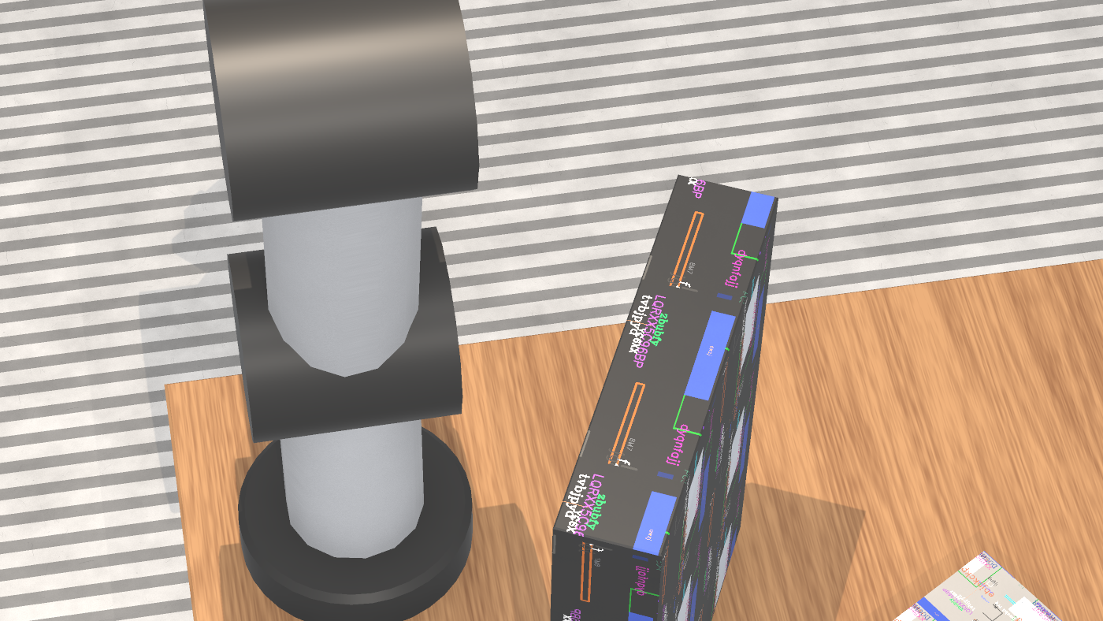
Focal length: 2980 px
Prompt: Depth comparison between the surface at (380, 572) and the box at pixel (671, 422): which is farther?
Response: surface at (380, 572)

Prompt: depth from camera for the surface at (968, 610)
(in m) A rough figure will do.
Response: 1.7

Prompt: Tell which is farther away: the surface at (893, 260) or the surface at (287, 422).
Response: surface at (893, 260)

Prompt: Depth of the surface at (884, 605) from the viewer? (in m) A rough figure will do.
Response: 1.7

Prompt: Range to the surface at (797, 606)? (in m) A rough figure will do.
Response: 1.7

Prompt: How far is the box at pixel (671, 422) to the surface at (369, 91)? (in m) A rough figure will do.
Response: 0.2

Prompt: dist the surface at (893, 260) to the surface at (968, 610)? (in m) A rough figure will do.
Response: 1.1

